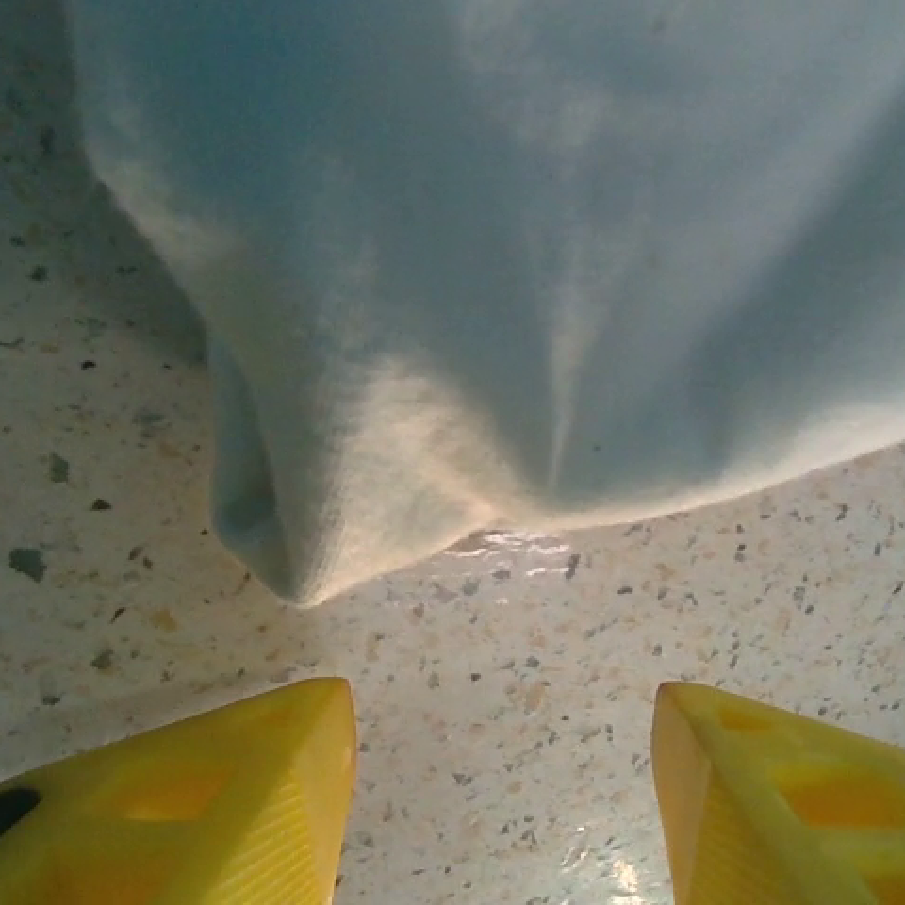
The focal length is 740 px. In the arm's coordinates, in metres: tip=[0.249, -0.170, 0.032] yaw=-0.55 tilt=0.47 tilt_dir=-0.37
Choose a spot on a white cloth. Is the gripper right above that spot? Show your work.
White cloth: at (543, 264)
Spot straight below the gripper: (447, 641)
Error right in the image ≈ 0.010 m
Error up in the image ≈ 0.054 m
Image right, in the arm's axes = (cos(yaw), sin(yaw)) = (cos(-0.55), sin(-0.55)) = (0.853, -0.523)
Image up, in the arm's axes = (-sin(yaw), cos(yaw)) = (0.523, 0.853)
Move = error right * image right + error up * image up = 0.010 * (0.853, -0.523) + 0.054 * (0.523, 0.853) = (0.037, 0.041) m
Goal = tip + move = (0.249, -0.170) + (0.037, 0.041) = (0.286, -0.129) m
Length of the move = sqrt(0.037^2 + 0.041^2) = 0.055 m
Lined up (within 0.02 m)? 0.055 >= 0.02, so no
